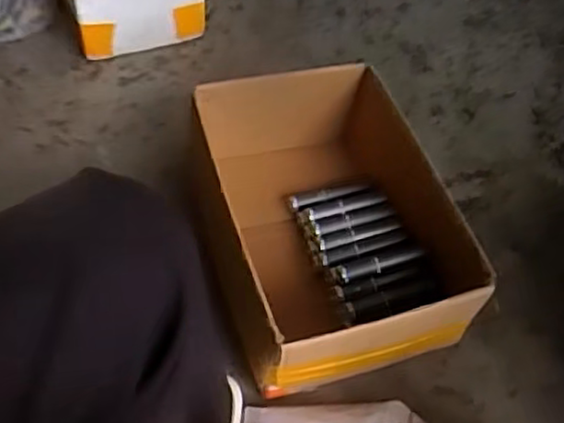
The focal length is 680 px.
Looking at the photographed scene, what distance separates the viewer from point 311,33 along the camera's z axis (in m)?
1.33

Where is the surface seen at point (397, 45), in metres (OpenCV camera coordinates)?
(0.225, -0.326, 1.330)

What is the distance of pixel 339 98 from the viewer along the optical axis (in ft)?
3.43

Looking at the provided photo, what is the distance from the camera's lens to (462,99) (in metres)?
1.24

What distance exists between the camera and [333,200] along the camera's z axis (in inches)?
40.08

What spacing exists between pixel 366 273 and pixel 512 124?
48.6cm

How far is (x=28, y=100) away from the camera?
114.2 cm

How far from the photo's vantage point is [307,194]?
3.390 feet

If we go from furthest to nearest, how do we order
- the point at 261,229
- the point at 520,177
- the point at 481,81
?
the point at 481,81
the point at 520,177
the point at 261,229

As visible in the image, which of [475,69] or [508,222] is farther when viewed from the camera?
[475,69]

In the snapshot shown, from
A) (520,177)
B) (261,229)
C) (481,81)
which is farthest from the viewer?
(481,81)

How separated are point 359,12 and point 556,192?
54.3 centimetres

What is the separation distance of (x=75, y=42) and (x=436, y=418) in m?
0.90

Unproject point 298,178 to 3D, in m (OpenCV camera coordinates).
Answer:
(0.026, -0.052, 1.068)

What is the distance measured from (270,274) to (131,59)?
52.1 centimetres

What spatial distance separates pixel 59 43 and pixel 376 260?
73.1 cm

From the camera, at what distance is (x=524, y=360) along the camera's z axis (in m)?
0.92

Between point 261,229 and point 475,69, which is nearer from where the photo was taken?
point 261,229

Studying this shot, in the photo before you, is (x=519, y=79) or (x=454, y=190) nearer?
(x=454, y=190)

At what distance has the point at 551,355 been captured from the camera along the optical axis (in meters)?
0.93

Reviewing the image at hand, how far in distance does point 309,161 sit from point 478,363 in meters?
0.40

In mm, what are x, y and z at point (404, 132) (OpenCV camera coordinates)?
(184, -118, 1022)

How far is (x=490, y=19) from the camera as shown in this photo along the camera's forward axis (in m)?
1.41
